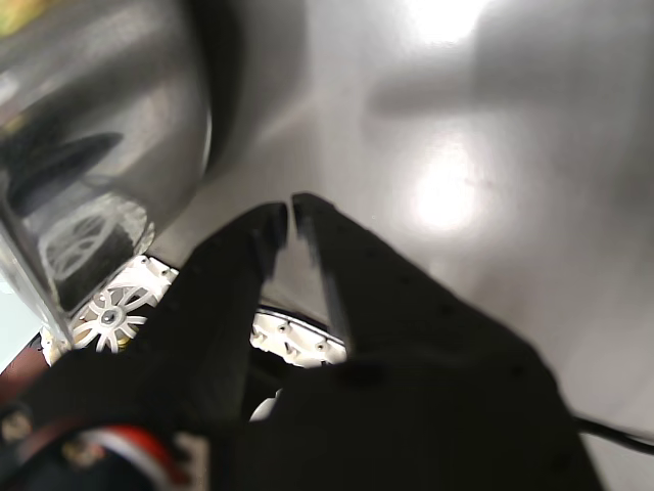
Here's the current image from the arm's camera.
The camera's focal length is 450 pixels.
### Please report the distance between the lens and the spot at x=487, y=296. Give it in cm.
15.5 cm.

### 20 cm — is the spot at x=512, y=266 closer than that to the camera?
Yep.

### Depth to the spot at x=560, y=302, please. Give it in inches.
5.3 in.

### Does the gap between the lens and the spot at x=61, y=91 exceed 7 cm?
Yep.

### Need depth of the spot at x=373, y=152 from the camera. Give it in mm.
143 mm.

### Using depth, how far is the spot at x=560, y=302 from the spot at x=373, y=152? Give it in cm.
8.4 cm.

